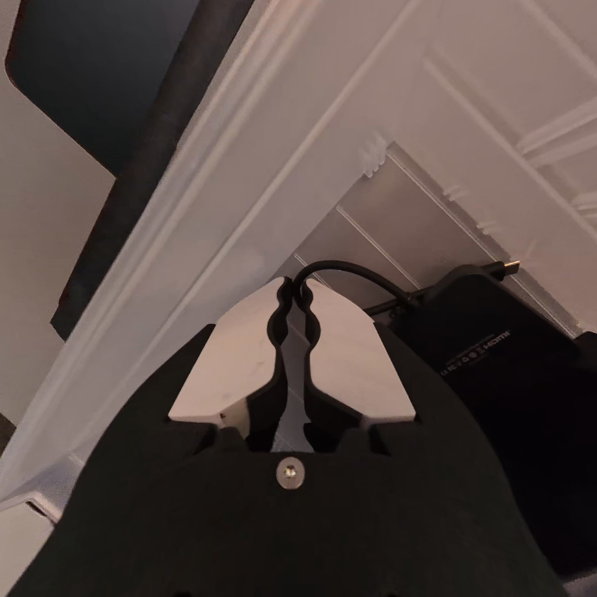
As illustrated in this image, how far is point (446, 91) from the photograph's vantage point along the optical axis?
7.5cm

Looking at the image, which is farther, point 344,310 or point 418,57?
point 344,310

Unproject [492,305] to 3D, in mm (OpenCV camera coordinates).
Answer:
(85, 3, 110)

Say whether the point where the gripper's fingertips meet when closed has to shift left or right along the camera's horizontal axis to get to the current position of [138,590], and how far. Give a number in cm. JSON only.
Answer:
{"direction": "left", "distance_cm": 2.3}

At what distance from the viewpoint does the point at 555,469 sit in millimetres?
90

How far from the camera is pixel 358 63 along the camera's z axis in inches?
2.04

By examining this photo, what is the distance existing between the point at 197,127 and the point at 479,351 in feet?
0.451

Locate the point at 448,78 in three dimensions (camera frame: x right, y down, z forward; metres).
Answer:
(0.043, -0.063, 0.071)

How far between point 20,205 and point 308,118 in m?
0.237

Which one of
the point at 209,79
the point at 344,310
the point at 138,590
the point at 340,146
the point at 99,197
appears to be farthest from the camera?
the point at 99,197

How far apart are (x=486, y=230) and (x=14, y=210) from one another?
303 mm

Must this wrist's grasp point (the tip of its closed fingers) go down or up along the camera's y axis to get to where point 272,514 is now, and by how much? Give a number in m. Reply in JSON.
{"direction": "down", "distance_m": 0.048}

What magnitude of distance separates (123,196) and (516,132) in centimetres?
19.5

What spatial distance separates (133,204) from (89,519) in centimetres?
16.5

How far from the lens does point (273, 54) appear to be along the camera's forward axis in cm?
3.7

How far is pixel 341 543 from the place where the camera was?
0.041 m

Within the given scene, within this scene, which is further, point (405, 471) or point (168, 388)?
point (168, 388)

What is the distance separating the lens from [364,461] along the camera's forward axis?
52 millimetres

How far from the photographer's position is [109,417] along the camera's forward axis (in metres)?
0.107

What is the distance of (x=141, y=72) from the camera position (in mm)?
138

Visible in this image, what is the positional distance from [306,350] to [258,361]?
0.274 feet

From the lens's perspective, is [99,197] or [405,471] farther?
[99,197]

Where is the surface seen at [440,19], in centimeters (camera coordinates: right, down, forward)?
(3.3, -6.5, 5.9)

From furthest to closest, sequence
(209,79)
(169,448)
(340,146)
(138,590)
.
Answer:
1. (209,79)
2. (340,146)
3. (169,448)
4. (138,590)

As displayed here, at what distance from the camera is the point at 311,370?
0.076m

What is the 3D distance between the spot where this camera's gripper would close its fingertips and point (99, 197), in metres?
0.143

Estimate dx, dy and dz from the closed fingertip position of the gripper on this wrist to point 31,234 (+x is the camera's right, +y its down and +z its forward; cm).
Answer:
(-19.4, -3.7, 3.8)
